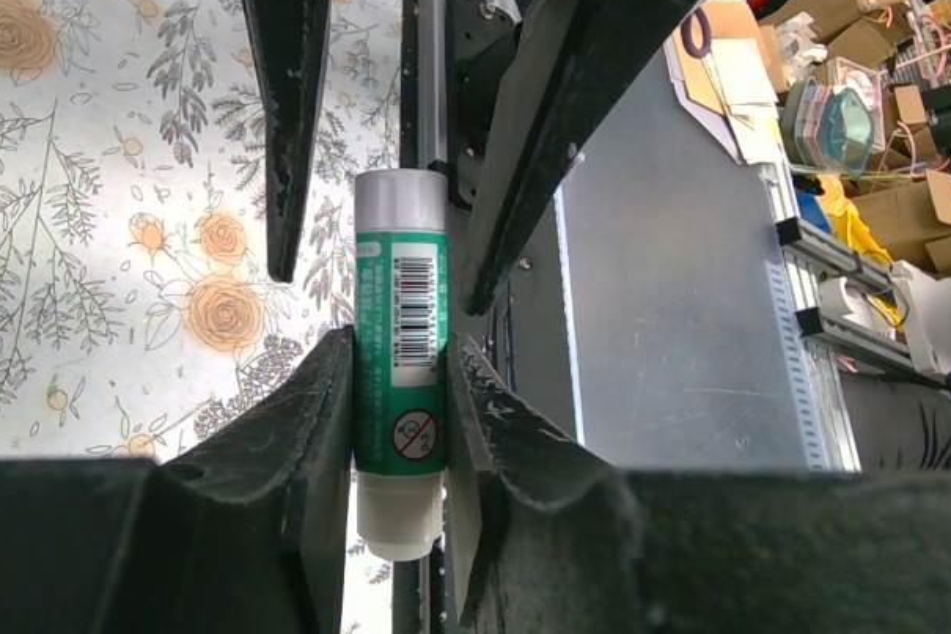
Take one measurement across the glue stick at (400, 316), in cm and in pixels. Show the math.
True size ≈ 7.7 cm
Edges: (399, 560), (402, 170)
Size in pixels = √((402 − 399)² + (560 − 170)²) = 390 px
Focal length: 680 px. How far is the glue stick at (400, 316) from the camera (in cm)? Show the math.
Depth = focal length × true size / size in pixels = 680 × 7.7 / 390 = 13.4 cm
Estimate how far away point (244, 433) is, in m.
0.088
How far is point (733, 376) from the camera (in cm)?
62.7
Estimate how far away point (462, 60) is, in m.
0.518
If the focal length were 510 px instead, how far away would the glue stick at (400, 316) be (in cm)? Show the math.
Depth = focal length × true size / size in pixels = 510 × 7.7 / 390 = 10.1 cm
